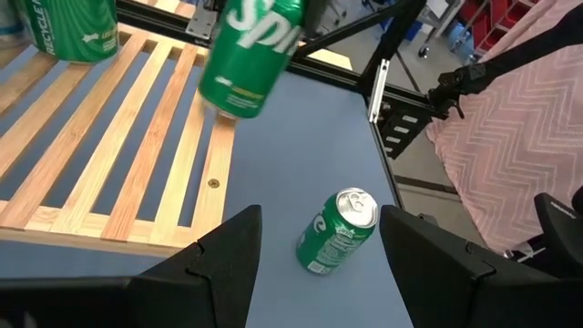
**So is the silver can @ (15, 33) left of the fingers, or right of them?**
left

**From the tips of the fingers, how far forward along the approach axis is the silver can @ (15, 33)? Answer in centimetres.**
Around 17.3 cm forward.

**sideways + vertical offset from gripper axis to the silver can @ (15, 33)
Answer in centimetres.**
Move the gripper 24.6 cm left and 7.7 cm up.

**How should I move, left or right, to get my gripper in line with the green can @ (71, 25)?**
Left, judging by the image.

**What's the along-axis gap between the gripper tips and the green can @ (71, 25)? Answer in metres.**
0.151 m from the fingertips.

